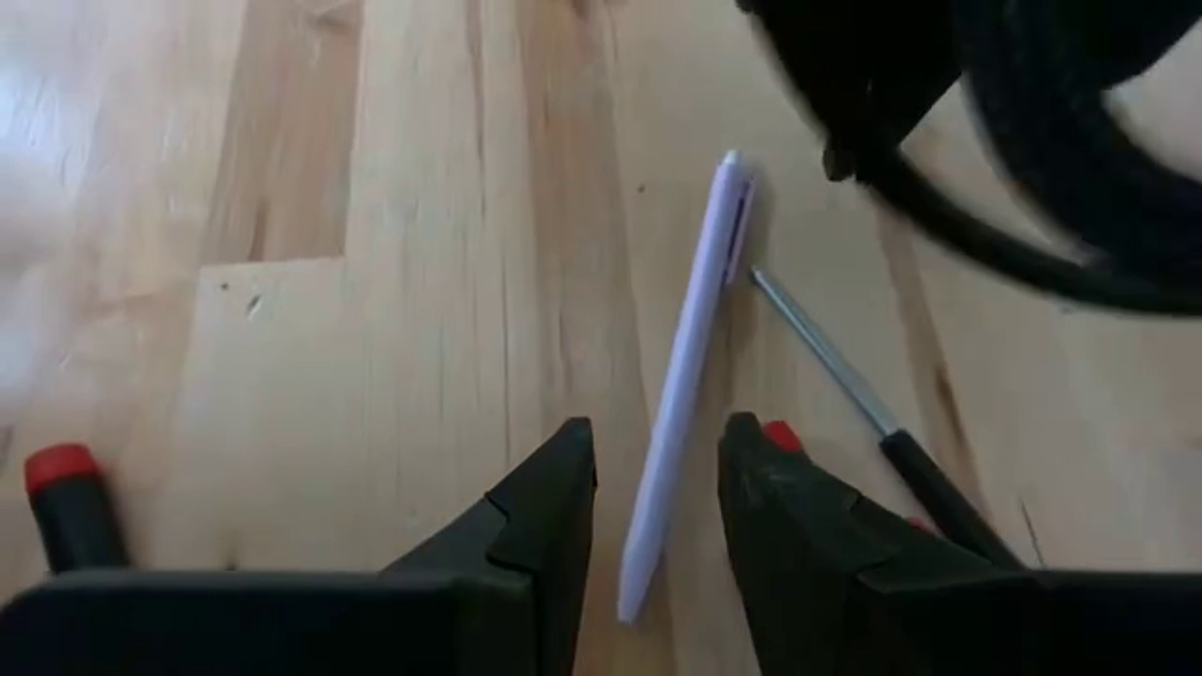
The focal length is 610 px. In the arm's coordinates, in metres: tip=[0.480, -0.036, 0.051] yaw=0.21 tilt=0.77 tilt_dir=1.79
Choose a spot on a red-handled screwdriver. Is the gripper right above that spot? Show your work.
Red-handled screwdriver: pixel (913, 462)
Where the gripper would land: (648, 500)
Gap right in the image ≈ 0.070 m
Gap up in the image ≈ 0.009 m
Image right, in the arm's axes = (cos(yaw), sin(yaw)) = (cos(0.21), sin(0.21)) = (0.978, 0.208)
Image up, in the arm's axes = (-sin(yaw), cos(yaw)) = (-0.208, 0.978)
Move = gap right × image right + gap up × image up = 0.070 × (0.978, 0.208) + 0.009 × (-0.208, 0.978) = (0.067, 0.023) m
Target = tip + move = (0.480, -0.036) + (0.067, 0.023) = (0.547, -0.013) m
Length of the move = √(0.067² + 0.023²) = 0.071 m
Lined up (within 0.02 m)? 0.071 ≥ 0.02, so no
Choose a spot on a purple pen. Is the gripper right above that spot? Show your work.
Purple pen: pixel (686, 378)
Where the gripper would land: (648, 500)
Gap right in the image ≈ 0.011 m
Gap up in the image ≈ 0.032 m
Image right, in the arm's axes = (cos(yaw), sin(yaw)) = (cos(0.21), sin(0.21)) = (0.978, 0.208)
Image up, in the arm's axes = (-sin(yaw), cos(yaw)) = (-0.208, 0.978)
Move = gap right × image right + gap up × image up = 0.011 × (0.978, 0.208) + 0.032 × (-0.208, 0.978) = (0.004, 0.034) m
Target = tip + move = (0.480, -0.036) + (0.004, 0.034) = (0.484, -0.002) m
Length of the move = √(0.004² + 0.034²) = 0.034 m
Lined up (within 0.02 m)? 0.034 ≥ 0.02, so no
